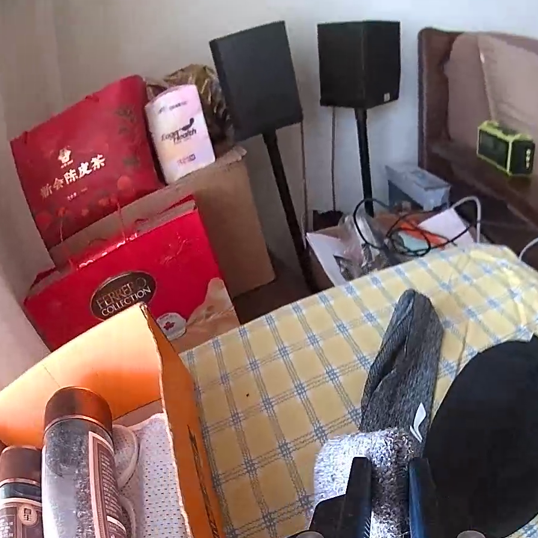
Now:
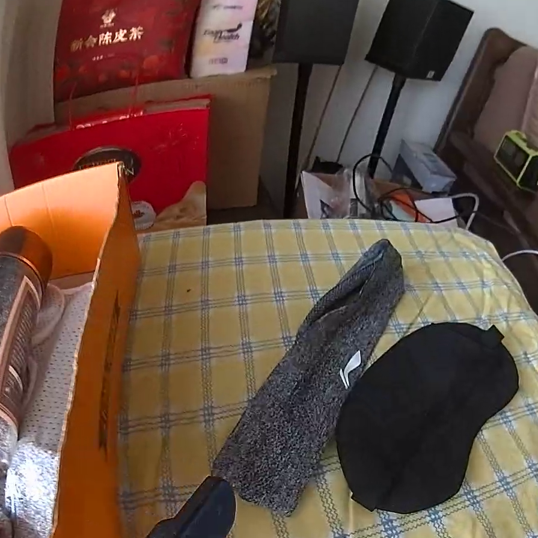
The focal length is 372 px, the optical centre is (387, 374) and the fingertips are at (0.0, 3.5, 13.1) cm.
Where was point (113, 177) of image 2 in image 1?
[141, 319]
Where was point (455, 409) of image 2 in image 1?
[523, 427]
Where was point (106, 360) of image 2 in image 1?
[199, 488]
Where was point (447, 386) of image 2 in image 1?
[509, 409]
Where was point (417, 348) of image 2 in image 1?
[472, 382]
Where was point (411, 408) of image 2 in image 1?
[483, 442]
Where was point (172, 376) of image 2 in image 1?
[261, 479]
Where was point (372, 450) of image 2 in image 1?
[459, 493]
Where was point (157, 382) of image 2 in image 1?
[249, 488]
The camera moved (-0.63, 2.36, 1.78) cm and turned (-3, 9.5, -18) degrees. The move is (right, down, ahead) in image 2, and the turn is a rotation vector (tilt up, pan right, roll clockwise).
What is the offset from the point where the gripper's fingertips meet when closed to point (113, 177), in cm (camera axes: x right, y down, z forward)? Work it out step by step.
In image 1: (141, 319)
Lens distortion: too large to triangulate
Depth by eye ≈ 18.3 cm
Right of the camera ≈ -19.6 cm
Down from the camera ≈ -14.1 cm
Offset = (right, down, depth) - fingertips = (-19.6, -14.1, 18.3) - (0.0, 3.5, 13.1) = (-19.6, -17.6, 5.2) cm
Between the fingers? no
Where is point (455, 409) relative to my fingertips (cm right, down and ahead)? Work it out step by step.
In image 1: (523, 427)
Lens distortion: too large to triangulate
Depth by eye ≈ 25.3 cm
Right of the camera = (x - centre x) · depth / focal length = (455 - 387) · 25.3 / 372 = 4.6 cm
Down from the camera = (y - centre y) · depth / focal length = (409 - 374) · 25.3 / 372 = 2.4 cm
Offset = (right, down, depth) - fingertips = (4.6, 2.4, 25.3) - (0.0, 3.5, 13.1) = (4.6, -1.1, 12.2) cm
Between the fingers? no
